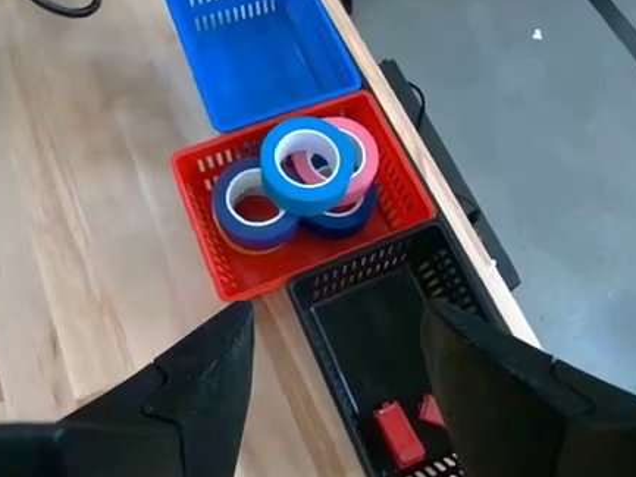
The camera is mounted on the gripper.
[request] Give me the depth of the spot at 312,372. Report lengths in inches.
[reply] about 13.3 in
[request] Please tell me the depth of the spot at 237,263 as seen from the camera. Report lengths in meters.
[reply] about 0.354 m
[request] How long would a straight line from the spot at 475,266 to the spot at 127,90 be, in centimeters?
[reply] about 32.7 cm
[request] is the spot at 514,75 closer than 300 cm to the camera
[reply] yes
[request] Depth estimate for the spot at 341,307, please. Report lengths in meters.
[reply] about 0.346 m
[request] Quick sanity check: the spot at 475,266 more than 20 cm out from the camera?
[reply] yes
